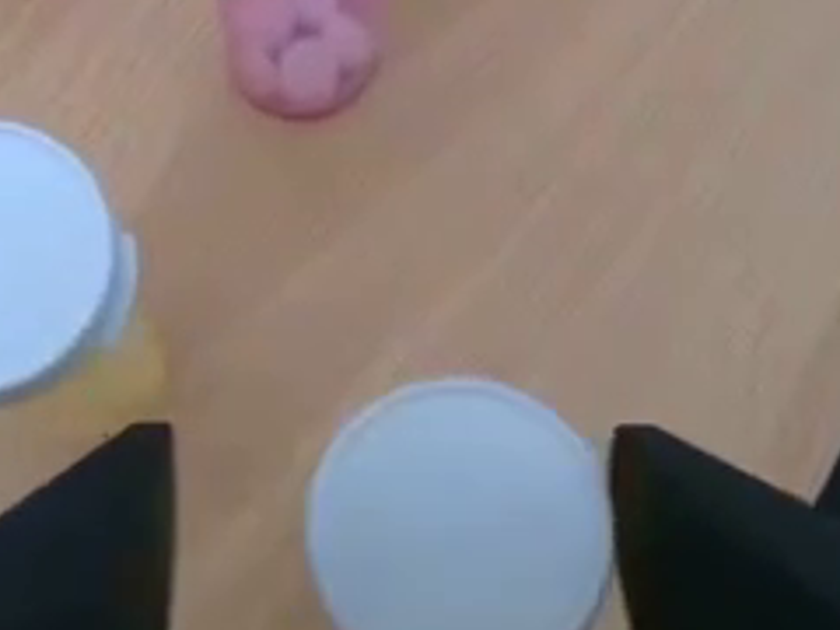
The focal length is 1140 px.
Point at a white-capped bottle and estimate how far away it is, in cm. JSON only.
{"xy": [460, 533], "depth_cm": 9.9}
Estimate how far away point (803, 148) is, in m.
0.170
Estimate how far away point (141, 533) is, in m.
0.090
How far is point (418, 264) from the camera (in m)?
0.166
